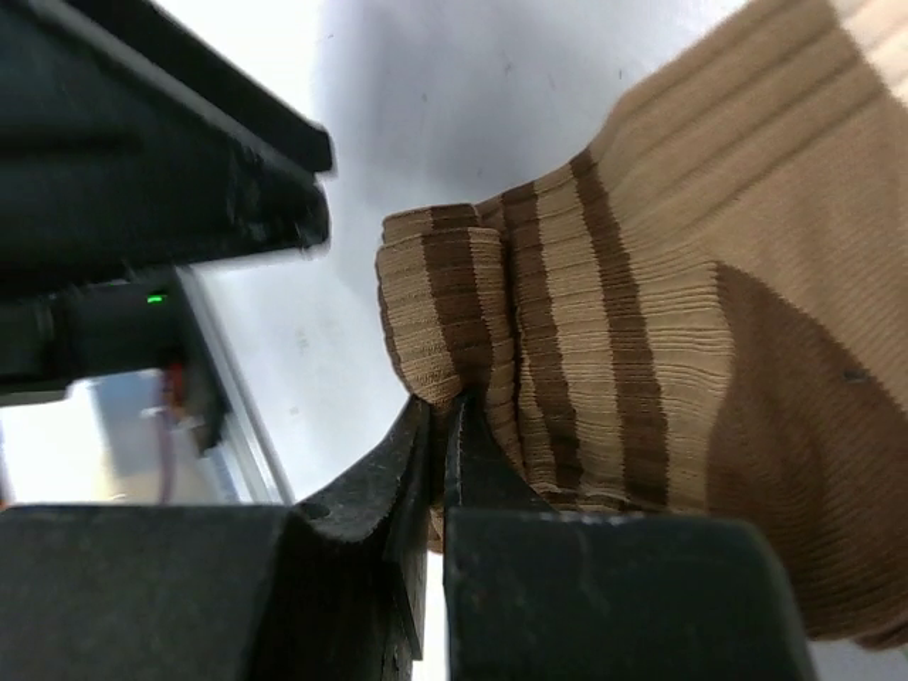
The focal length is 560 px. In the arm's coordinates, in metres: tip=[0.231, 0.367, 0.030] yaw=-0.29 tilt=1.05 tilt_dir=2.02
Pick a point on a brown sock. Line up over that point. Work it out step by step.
Brown sock: pixel (676, 311)
Where the gripper would land: (482, 397)
Error right in the picture: about 0.058 m
Error up in the picture: about 0.030 m
Picture right, in the arm's axes = (cos(yaw), sin(yaw)) = (cos(-0.29), sin(-0.29)) = (0.958, -0.286)
Picture up, in the arm's axes = (-sin(yaw), cos(yaw)) = (0.286, 0.958)
Move = error right * picture right + error up * picture up = 0.058 * (0.958, -0.286) + 0.030 * (0.286, 0.958) = (0.064, 0.012) m
Goal = tip + move = (0.231, 0.367) + (0.064, 0.012) = (0.295, 0.379) m
Distance to move = sqrt(0.064^2 + 0.012^2) = 0.065 m
Lined up before the move (within 0.02 m)? 0.065 >= 0.02, so no
